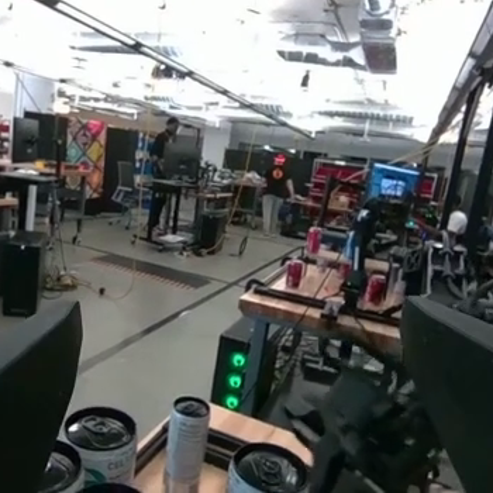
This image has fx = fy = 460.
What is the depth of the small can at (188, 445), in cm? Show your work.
Physical size ~ 5.5 cm
Edges: (168, 443), (206, 447)
Size in pixels = sqrt((206 - 168)**2 + (447 - 443)**2) = 38 px
Depth = focal length * physical size / size in pixels = 460 * 5.5 / 38 = 66.6 cm
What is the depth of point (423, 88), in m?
5.290
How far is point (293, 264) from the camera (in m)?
2.173
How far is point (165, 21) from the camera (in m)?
5.273
